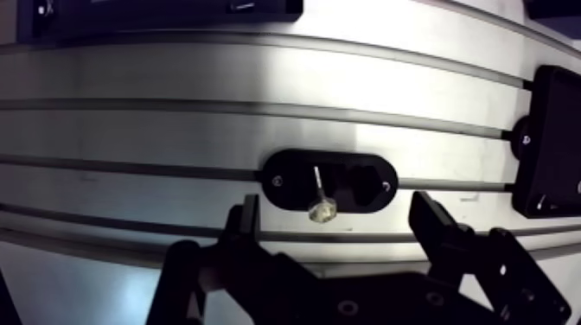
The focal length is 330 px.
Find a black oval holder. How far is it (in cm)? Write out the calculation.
Pixel: (290, 183)
Edge pixels: (257, 178), (398, 183)
Size in pixels = sqrt((398 - 257)^2 + (183 - 178)^2) = 141 px
Actual size: about 10.8 cm
Distance = focal length * actual size / size in pixels = 330 * 10.8 / 141 = 25.3 cm
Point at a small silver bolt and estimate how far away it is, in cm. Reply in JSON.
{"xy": [320, 198], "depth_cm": 20.4}
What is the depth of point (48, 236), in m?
0.253
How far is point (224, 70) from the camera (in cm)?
22.3
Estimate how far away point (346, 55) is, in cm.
22.4
